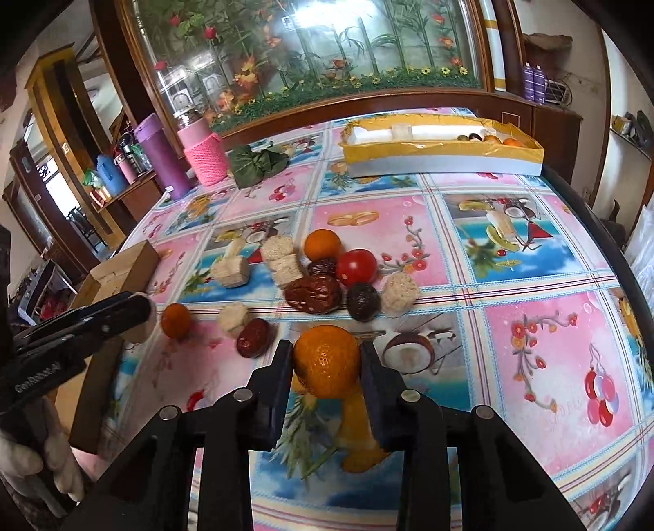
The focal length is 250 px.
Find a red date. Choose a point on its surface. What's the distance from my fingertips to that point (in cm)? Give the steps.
Where the fingertips would meet: pixel (325, 350), depth ≈ 12.9 cm
Red date: pixel (254, 338), depth ≈ 16.7 cm
Ahead = object depth - fingertip depth = 16.7 - 12.9 = 3.8 cm
Right of the fingertips ≈ -4.9 cm
Down from the fingertips ≈ 0.3 cm
Total distance = √(ahead² + right² + down²) = √(3.8² + (-4.9)² + 0.3²) = 6.2 cm
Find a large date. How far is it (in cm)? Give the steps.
Position in the image: (313, 294)
Opposite edges: (309, 275), (317, 314)
Size in the image = √((317 - 309)² + (314 - 275)²) = 40 px
Actual size ≈ 2.9 cm
Distance from the camera = focal length × actual size / size in the image = 250 × 2.9 / 40 = 18.1 cm
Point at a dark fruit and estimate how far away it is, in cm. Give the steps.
Position in the image: (363, 301)
Opposite edges: (363, 282), (363, 322)
Size in the image = 322 - 282 = 40 px
Actual size ≈ 2.7 cm
Distance from the camera = focal length × actual size / size in the image = 250 × 2.7 / 40 = 16.9 cm
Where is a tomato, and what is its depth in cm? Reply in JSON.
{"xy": [357, 268], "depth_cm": 17.7}
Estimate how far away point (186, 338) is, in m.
0.205
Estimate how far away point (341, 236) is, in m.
0.239
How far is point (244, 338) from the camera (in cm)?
16.7
